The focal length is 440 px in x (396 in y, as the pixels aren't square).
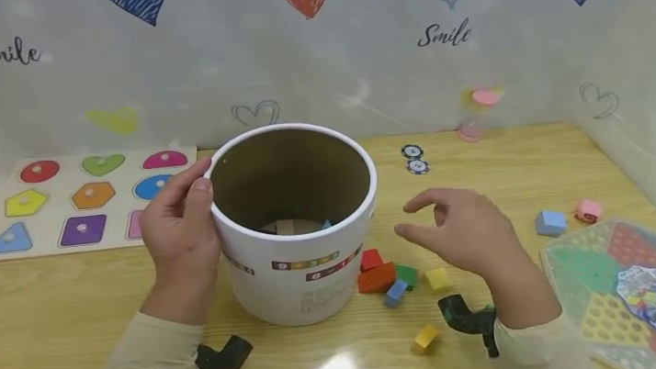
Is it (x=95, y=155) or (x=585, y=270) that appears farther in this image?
(x=95, y=155)

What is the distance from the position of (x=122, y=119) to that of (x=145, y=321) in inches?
16.36

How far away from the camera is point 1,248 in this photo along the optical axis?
60.6 cm

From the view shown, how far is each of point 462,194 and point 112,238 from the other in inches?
19.09

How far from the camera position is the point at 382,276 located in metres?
0.588

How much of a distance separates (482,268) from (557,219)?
0.293 m

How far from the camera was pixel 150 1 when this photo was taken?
53.0 cm

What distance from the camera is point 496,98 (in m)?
0.742

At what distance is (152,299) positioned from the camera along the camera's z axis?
411mm

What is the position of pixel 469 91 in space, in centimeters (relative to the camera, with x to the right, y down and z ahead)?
(23.9, -17.5, 73.1)

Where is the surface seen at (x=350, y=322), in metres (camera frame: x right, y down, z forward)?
(0.028, 0.193, 0.562)

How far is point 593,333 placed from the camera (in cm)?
54.3

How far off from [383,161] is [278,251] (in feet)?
1.369

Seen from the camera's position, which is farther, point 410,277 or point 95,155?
point 95,155

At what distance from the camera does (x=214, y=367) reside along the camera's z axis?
431mm

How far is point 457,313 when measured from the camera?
45.6 cm

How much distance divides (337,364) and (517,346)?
0.210 m

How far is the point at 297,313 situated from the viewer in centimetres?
51.6

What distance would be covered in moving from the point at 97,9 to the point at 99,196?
30.5cm

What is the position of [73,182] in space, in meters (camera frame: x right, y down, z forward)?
(-0.409, -0.004, 0.691)
